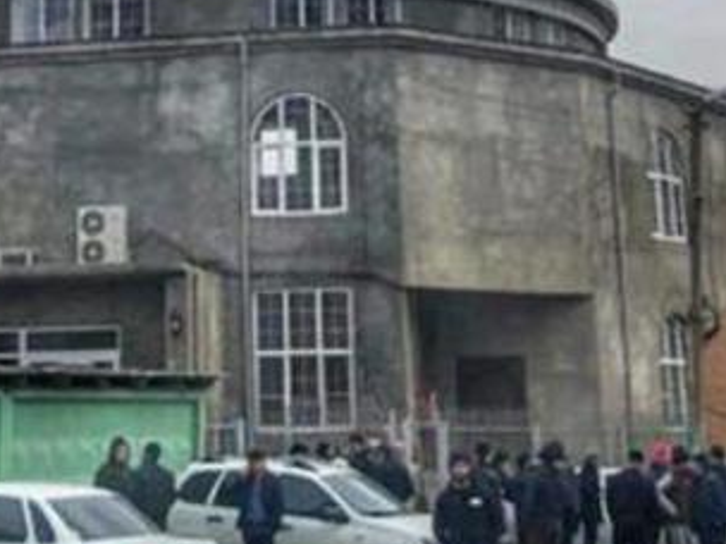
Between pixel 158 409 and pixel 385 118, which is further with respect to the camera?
pixel 385 118

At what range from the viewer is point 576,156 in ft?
111

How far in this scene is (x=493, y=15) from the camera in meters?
39.7

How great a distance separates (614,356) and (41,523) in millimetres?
21855

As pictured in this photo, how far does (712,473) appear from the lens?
59.3ft

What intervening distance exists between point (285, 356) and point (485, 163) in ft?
19.2

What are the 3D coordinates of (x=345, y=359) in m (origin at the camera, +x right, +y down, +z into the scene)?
(-0.36, 1.75, 31.57)

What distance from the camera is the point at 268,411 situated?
31596mm

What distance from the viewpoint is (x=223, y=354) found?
1238 inches

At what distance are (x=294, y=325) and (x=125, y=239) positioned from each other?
154 inches

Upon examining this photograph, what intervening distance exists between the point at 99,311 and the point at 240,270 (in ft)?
10.1

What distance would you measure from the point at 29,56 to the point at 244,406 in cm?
896

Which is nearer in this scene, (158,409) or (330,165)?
(158,409)

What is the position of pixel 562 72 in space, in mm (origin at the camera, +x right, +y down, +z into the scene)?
(4385, -4385, 34285)

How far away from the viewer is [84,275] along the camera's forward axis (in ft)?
99.4

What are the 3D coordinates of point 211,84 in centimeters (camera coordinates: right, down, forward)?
(-316, -391, 3275)

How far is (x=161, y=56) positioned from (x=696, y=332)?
42.8 feet

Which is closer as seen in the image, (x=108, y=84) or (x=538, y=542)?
(x=538, y=542)

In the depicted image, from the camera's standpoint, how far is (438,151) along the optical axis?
3226 cm

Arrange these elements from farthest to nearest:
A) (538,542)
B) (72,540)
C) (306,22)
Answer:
(306,22), (538,542), (72,540)

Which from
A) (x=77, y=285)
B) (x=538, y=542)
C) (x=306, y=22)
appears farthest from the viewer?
(x=306, y=22)

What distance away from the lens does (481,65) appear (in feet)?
109

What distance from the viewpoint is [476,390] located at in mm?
34911
